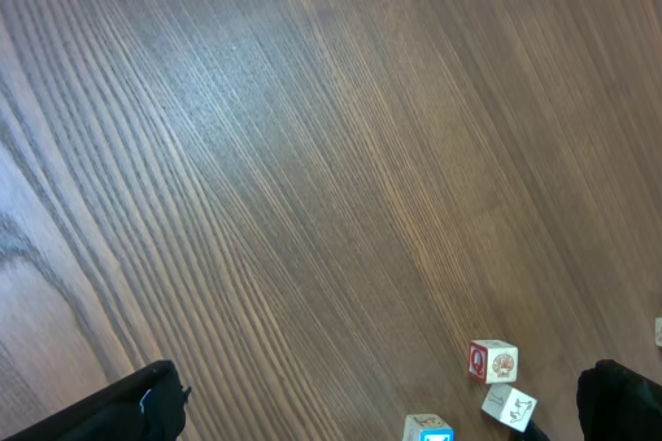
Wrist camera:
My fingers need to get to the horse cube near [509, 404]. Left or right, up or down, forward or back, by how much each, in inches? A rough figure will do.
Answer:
4 in to the right / 8 in down / 7 in forward
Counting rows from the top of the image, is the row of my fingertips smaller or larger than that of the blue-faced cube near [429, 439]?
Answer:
smaller
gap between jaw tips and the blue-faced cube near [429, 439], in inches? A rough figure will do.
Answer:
11 in
